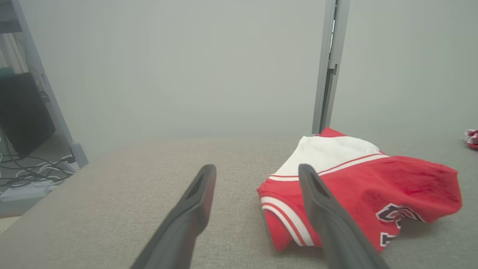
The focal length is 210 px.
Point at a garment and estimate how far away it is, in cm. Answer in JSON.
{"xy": [370, 197], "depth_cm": 19.5}
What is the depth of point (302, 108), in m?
0.768
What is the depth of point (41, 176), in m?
1.005
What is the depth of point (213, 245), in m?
0.227
